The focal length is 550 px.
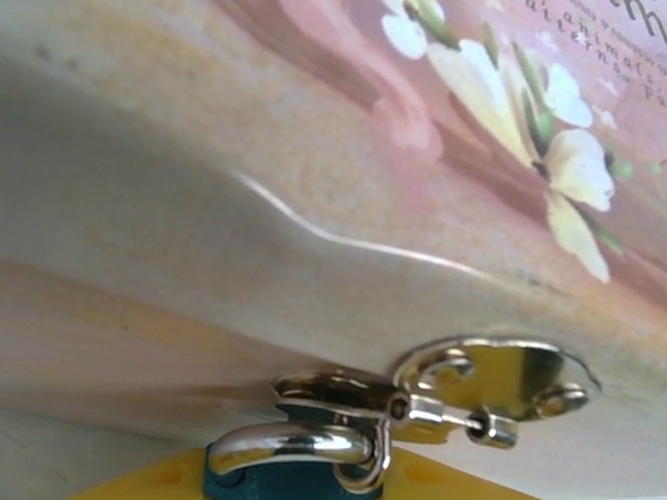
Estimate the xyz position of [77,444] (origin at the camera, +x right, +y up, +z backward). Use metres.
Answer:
(-0.048, -0.037, -0.098)

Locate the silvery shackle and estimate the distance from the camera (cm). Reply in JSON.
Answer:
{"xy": [293, 447], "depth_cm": 7.0}

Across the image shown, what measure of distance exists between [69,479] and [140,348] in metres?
0.045

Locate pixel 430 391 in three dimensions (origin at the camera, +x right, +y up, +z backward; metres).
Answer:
(0.012, -0.018, -0.070)

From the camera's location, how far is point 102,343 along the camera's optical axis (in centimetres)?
6.9

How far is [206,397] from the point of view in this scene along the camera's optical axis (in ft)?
0.276

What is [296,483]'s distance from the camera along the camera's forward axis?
78 millimetres

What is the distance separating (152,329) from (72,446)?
0.165 feet

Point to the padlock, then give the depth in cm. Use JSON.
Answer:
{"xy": [275, 492], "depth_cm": 7.7}

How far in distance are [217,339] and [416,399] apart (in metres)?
0.026

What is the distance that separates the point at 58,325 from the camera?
0.065 metres

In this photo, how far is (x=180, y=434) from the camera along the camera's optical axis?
0.102 metres

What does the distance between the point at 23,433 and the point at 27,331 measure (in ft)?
0.128

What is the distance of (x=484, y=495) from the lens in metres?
0.073

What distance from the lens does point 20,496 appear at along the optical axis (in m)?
0.090

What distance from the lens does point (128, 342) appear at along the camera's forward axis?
68 millimetres
